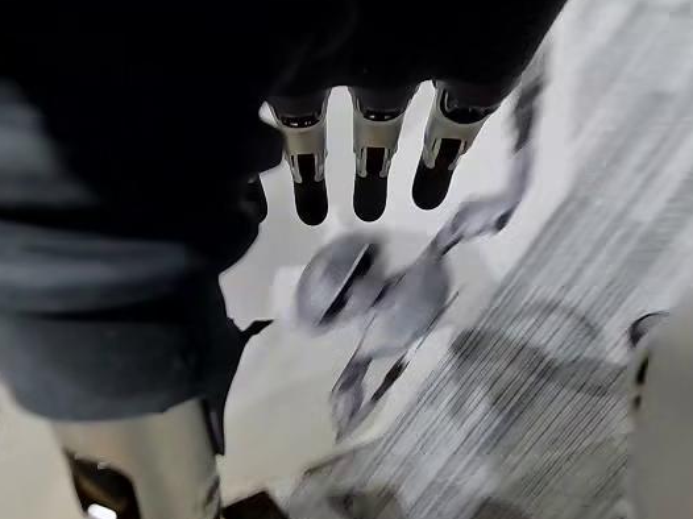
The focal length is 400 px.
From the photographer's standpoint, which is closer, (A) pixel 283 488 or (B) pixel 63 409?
(B) pixel 63 409

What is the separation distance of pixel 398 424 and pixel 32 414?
604 mm

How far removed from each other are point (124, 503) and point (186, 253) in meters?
0.04

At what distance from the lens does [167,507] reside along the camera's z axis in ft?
0.21

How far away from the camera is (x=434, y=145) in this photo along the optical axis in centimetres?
12.5

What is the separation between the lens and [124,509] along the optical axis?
61 millimetres

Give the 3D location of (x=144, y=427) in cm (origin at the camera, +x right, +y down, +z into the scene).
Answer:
(-3.0, 2.5, 5.8)

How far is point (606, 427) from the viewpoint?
496 mm

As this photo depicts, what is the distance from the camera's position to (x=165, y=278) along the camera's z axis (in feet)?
0.18

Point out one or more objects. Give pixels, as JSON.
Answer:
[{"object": "floor", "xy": [669, 146]}]

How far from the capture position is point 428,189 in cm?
15.2

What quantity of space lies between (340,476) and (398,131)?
623 mm

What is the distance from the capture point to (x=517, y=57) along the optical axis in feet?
0.23

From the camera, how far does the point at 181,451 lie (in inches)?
2.46

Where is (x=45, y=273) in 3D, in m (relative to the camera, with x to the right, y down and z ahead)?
(-0.035, 0.002, 0.047)

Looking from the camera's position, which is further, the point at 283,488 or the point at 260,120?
the point at 283,488

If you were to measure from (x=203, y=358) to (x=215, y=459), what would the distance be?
23mm

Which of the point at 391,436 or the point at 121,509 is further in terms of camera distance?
the point at 391,436
